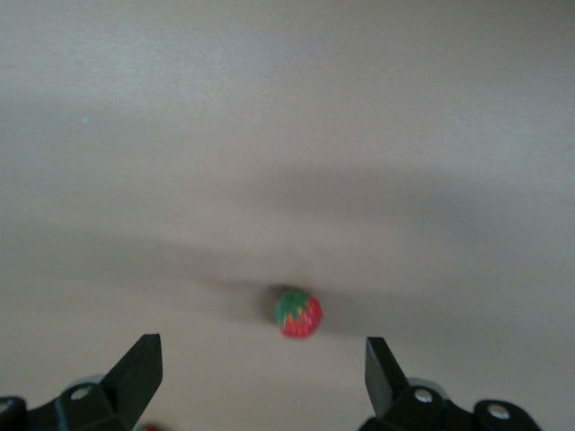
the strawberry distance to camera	22.4 centimetres
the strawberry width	3.1 centimetres
